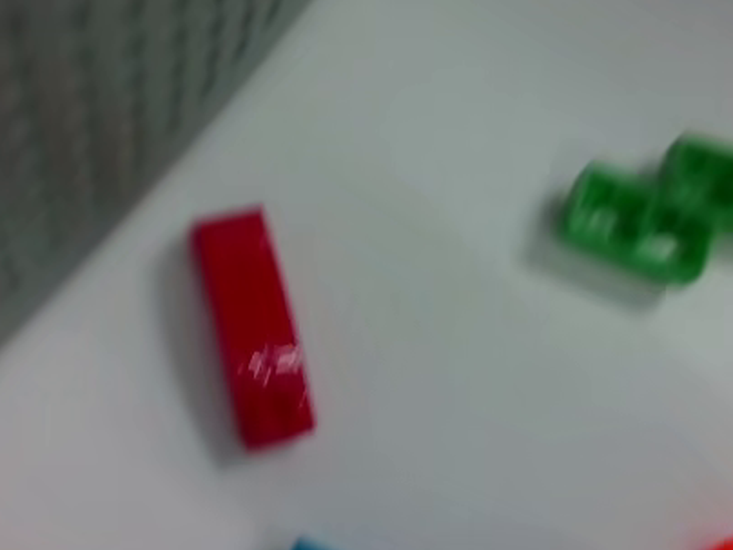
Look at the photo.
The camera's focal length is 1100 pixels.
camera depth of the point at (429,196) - 255 millimeters
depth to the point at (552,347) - 250 millimeters
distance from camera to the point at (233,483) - 227 millimeters
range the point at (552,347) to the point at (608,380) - 14 millimeters
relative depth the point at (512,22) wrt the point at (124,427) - 46 millimeters
